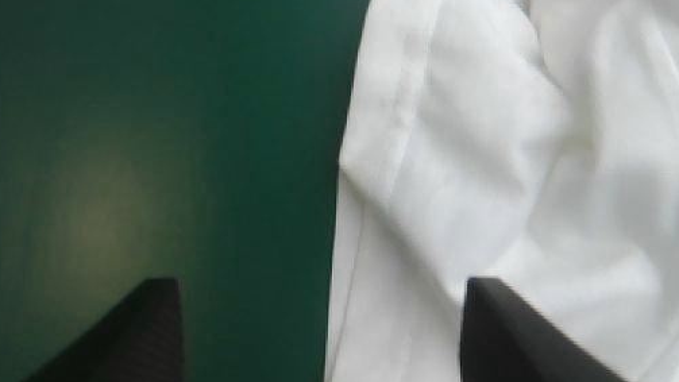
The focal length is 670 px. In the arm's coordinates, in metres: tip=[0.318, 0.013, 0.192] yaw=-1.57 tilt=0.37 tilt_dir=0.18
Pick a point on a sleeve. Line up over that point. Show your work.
Sleeve: pixel (400, 197)
Going straight down, the gripper lands at: (346, 236)
Offset right in the picture ≈ 0.019 m
Offset up in the picture ≈ 0.014 m
Picture right, in the arm's axes = (cos(yaw), sin(yaw)) = (cos(-1.57), sin(-1.57)) = (0.001, -1.000)
Picture up, in the arm's axes = (-sin(yaw), cos(yaw)) = (1.000, 0.001)
Move = offset right × picture right + offset up × picture up = 0.019 × (0.001, -1.000) + 0.014 × (1.000, 0.001) = (0.014, -0.019) m
Goal = tip + move = (0.318, 0.013) + (0.014, -0.019) = (0.332, -0.006) m
Length of the move = √(0.014² + (-0.019)²) = 0.024 m
Lined up already (within 0.02 m)? 0.024 ≥ 0.02, so no
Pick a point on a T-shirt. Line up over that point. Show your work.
T-shirt: pixel (621, 130)
Going straight down, the gripper lands at: (346, 236)
Offset right in the picture ≈ 0.086 m
Offset up in the picture ≈ 0.035 m
Picture right, in the arm's axes = (cos(yaw), sin(yaw)) = (cos(-1.57), sin(-1.57)) = (0.001, -1.000)
Picture up, in the arm's axes = (-sin(yaw), cos(yaw)) = (1.000, 0.001)
Move = offset right × picture right + offset up × picture up = 0.086 × (0.001, -1.000) + 0.035 × (1.000, 0.001) = (0.035, -0.086) m
Goal = tip + move = (0.318, 0.013) + (0.035, -0.086) = (0.353, -0.073) m
Length of the move = √(0.035² + (-0.086)²) = 0.093 m
Lined up already (within 0.02 m)? 0.093 ≥ 0.02, so no
